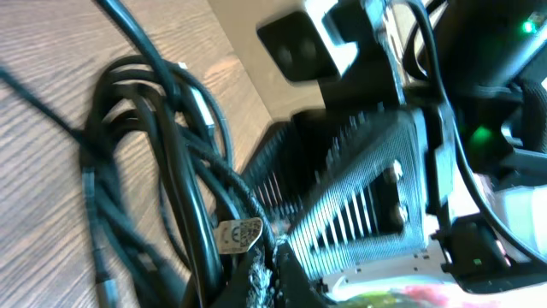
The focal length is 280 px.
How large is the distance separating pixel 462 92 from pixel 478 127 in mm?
40

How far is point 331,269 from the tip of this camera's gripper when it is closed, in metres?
0.03

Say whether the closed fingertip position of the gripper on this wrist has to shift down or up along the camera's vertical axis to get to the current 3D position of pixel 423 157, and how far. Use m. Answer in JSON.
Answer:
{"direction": "up", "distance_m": 0.032}

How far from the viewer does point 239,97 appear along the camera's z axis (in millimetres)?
790

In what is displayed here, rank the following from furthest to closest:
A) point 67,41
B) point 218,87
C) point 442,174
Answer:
point 218,87 > point 67,41 > point 442,174

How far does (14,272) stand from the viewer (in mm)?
253

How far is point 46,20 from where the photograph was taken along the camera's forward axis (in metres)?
0.35

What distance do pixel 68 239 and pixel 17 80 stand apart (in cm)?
18.3

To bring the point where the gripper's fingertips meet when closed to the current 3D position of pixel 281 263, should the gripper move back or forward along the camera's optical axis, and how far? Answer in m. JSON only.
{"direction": "back", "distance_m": 0.021}

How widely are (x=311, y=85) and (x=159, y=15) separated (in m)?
0.48

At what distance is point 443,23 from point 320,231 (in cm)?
15.3

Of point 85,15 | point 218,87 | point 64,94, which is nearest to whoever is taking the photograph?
point 64,94

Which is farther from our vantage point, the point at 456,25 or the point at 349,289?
the point at 349,289

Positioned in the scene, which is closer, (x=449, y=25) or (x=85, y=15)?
(x=449, y=25)

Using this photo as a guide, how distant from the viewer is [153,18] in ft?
1.79

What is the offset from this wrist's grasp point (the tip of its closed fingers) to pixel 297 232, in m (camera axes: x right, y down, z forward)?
(0.010, -0.005, 0.006)

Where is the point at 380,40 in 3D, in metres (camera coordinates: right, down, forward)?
(0.053, -0.056, 0.136)

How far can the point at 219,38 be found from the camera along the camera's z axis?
30.94 inches

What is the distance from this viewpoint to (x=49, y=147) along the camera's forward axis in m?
0.31

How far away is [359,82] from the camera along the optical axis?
6.01 inches

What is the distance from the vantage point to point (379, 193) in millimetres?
119

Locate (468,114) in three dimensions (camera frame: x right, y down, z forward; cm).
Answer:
(14.2, -3.0, 20.1)

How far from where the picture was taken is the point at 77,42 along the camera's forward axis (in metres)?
0.38

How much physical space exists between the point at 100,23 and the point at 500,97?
51.2cm

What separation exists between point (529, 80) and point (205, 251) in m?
0.22

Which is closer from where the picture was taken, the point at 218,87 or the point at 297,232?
the point at 297,232

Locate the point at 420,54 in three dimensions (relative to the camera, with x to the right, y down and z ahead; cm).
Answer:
(9.7, -6.6, 18.1)
